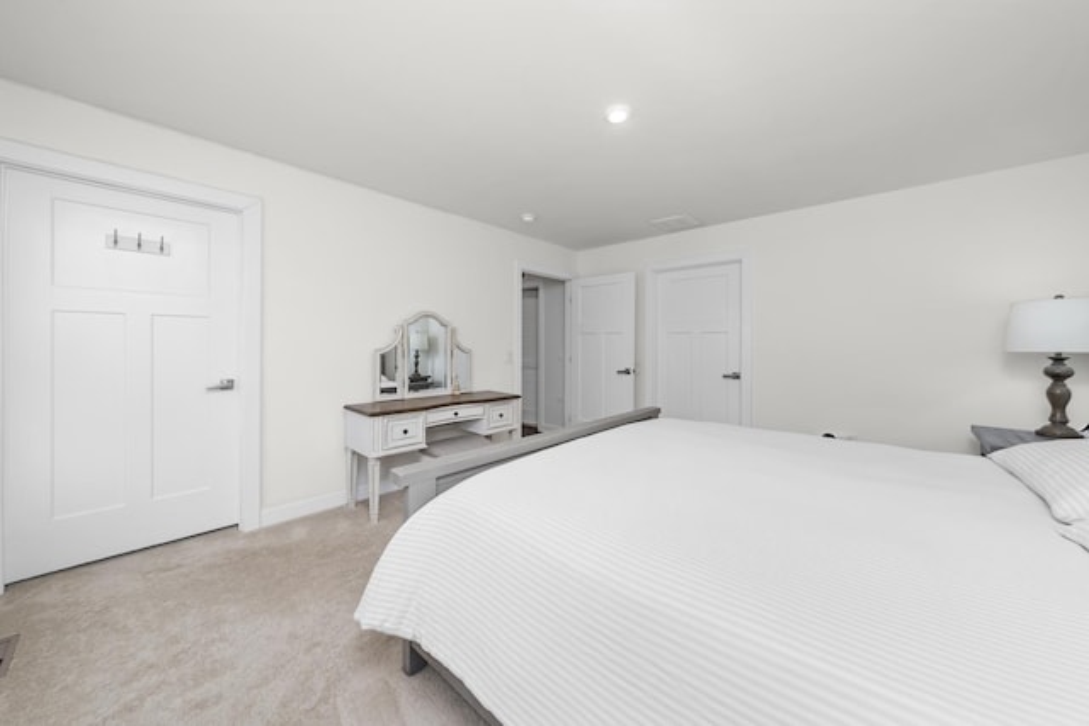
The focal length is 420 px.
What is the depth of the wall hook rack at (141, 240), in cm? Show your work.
Edges: (104, 237), (171, 248)
True size ~ 35.8 cm
Apparent size = sqrt((171 - 104)**2 + (248 - 237)**2) = 68 px
Distance from the camera = focal length * true size / apparent size = 420 * 35.8 / 68 = 221.1 cm
